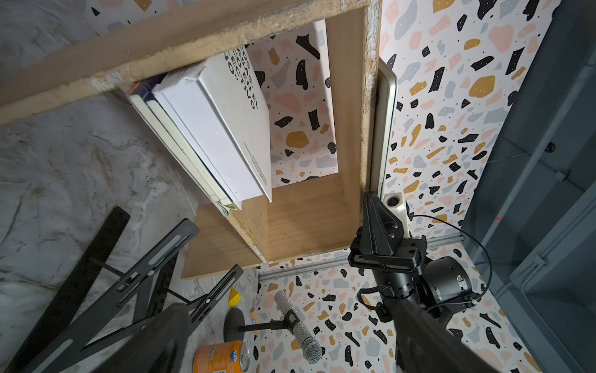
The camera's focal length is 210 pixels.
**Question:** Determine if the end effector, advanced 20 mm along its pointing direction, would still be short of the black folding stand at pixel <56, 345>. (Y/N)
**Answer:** Y

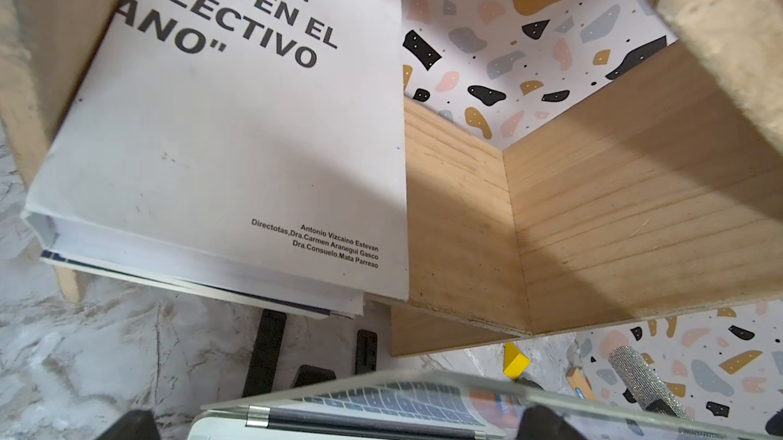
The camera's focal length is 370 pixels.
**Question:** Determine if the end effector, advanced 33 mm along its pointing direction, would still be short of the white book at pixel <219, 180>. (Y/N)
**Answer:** Y

